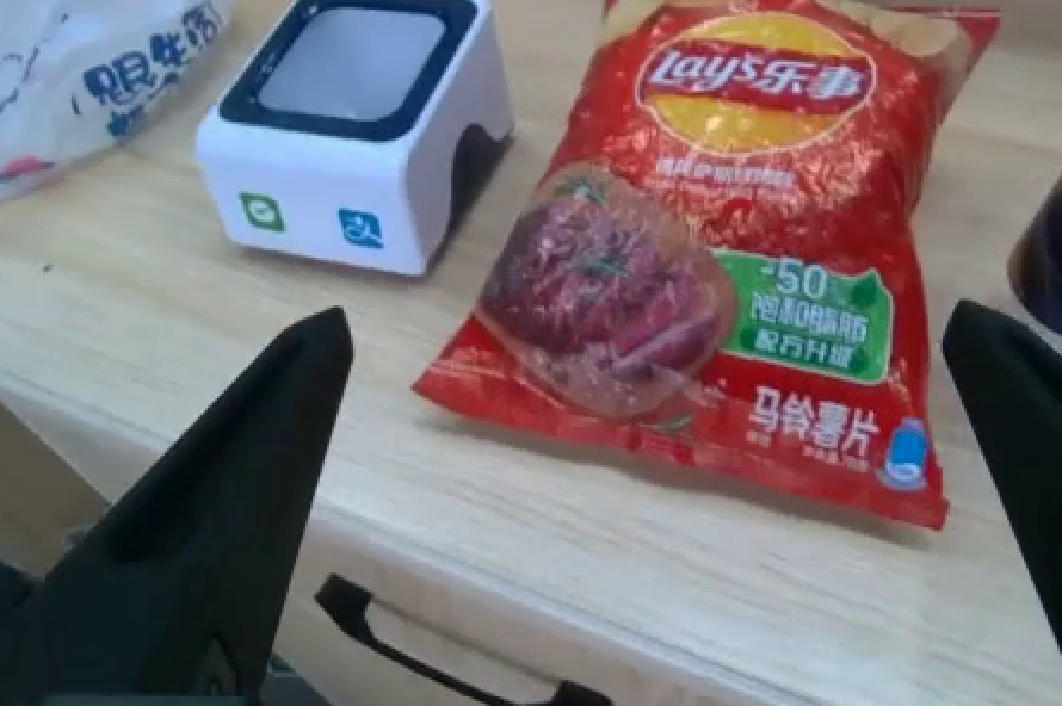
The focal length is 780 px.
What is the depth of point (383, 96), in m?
0.30
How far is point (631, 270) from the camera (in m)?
0.25
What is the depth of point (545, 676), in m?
0.30
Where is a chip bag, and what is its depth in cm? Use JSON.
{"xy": [690, 335], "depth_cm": 23.9}
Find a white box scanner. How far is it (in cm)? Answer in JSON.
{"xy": [352, 137], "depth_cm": 29.2}
